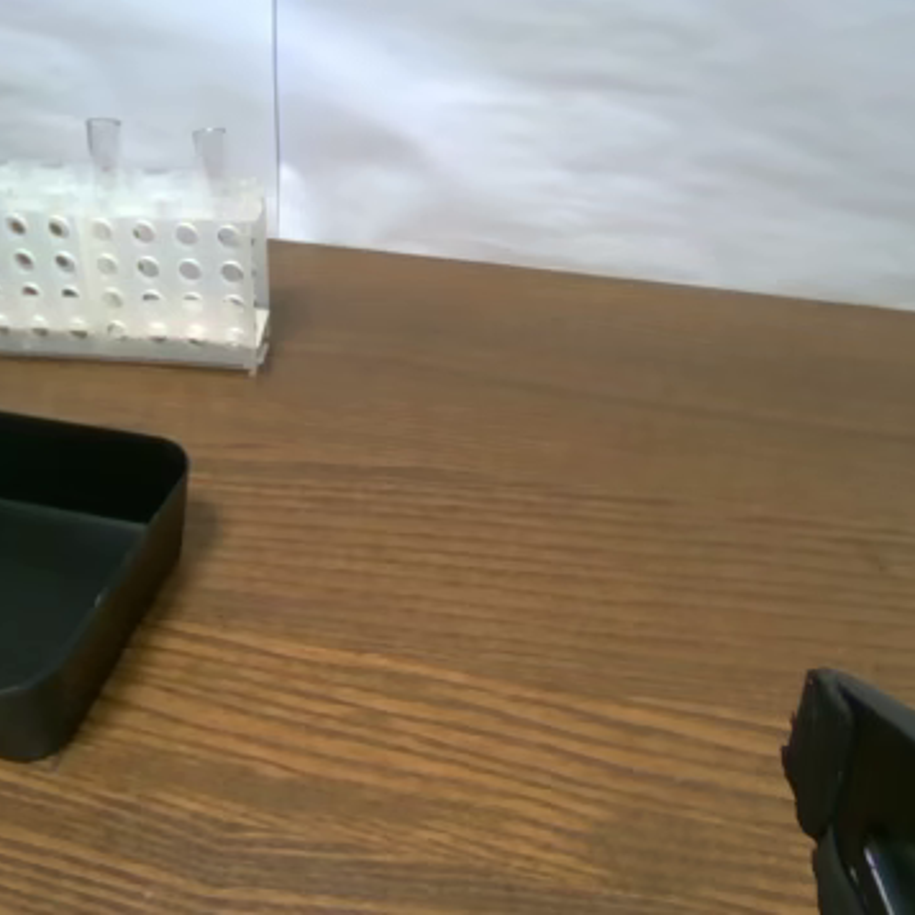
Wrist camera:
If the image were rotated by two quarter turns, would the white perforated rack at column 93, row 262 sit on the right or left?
right
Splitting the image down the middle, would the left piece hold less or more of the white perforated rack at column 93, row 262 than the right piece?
more
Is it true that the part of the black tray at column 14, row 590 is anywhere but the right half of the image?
yes
